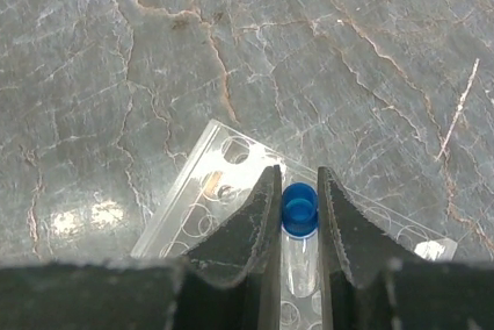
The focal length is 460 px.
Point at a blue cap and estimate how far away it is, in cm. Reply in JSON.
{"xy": [300, 196], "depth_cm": 13.6}
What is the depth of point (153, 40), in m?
0.28
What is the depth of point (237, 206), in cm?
24.7
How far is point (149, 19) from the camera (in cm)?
28.4
